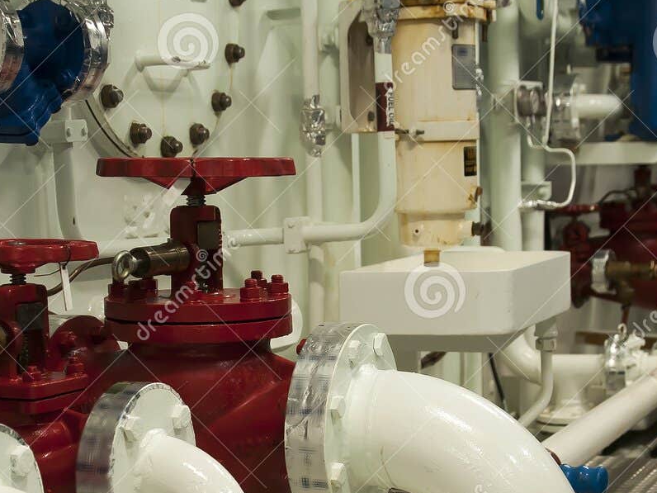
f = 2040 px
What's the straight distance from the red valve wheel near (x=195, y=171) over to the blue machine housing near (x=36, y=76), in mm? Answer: approx. 416 millimeters
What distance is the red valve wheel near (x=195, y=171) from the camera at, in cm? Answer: approx. 302.9 centimeters
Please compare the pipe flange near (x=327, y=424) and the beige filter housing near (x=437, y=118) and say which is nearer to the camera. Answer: the pipe flange
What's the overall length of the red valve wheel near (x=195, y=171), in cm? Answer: approx. 29.2 centimeters
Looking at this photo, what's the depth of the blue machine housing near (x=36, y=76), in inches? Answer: approx. 129.3 inches
